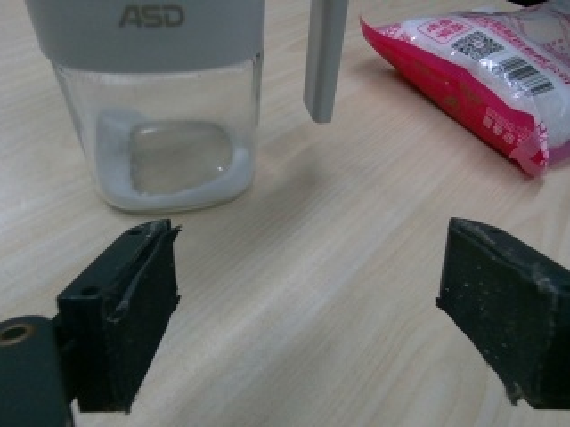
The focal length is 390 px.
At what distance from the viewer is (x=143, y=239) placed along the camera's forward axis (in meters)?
0.08

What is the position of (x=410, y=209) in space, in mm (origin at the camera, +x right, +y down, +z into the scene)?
(60, -2, 187)

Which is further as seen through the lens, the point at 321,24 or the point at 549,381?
the point at 321,24

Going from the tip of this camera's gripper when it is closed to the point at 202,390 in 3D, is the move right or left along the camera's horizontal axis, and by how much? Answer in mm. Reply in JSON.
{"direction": "left", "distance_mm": 34}

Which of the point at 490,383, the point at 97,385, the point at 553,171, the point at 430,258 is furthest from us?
the point at 553,171

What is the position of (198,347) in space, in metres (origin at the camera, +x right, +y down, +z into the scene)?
(-0.029, 0.046, 0.131)

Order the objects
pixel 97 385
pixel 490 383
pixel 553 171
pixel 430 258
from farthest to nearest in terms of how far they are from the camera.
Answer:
1. pixel 553 171
2. pixel 430 258
3. pixel 490 383
4. pixel 97 385

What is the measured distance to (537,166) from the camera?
7.67 inches

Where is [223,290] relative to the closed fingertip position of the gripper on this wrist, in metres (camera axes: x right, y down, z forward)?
(-0.031, 0.022, 0.033)

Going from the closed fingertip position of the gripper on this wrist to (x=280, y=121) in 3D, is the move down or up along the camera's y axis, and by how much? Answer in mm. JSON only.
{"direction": "up", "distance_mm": 60}

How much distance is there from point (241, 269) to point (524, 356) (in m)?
0.10

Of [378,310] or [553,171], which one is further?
[553,171]

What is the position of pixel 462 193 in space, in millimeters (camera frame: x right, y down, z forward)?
(91, -10, 199)

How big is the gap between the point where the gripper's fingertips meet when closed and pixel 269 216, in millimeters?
63

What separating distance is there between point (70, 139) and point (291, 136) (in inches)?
4.51

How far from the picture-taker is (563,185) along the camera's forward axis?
21.2 centimetres

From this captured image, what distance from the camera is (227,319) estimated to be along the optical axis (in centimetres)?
13.9

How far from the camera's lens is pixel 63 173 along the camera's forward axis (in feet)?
0.58

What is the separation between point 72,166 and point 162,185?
0.05 meters

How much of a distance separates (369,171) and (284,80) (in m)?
0.10

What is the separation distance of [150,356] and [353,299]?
8.9 centimetres

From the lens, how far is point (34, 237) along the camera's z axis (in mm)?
153

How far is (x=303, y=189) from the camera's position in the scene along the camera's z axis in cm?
18.8

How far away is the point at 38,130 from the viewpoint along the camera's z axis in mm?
195

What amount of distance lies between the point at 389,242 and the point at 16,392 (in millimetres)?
147

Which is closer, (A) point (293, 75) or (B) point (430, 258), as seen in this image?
(B) point (430, 258)

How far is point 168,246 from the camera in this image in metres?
0.09
